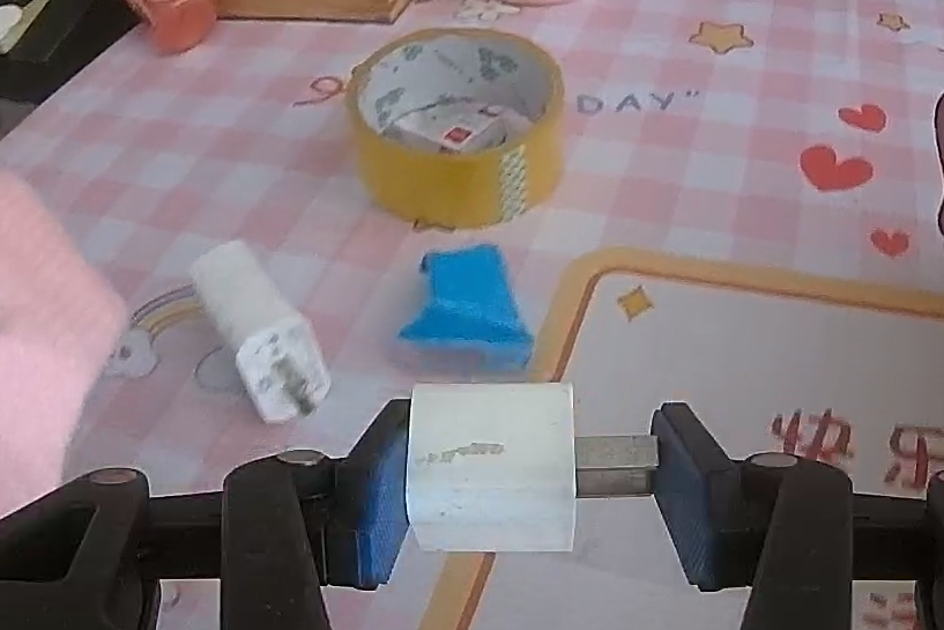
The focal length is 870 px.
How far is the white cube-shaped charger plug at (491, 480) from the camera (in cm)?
13.0
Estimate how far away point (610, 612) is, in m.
0.22
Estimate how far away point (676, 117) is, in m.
0.40
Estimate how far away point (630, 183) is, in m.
0.36
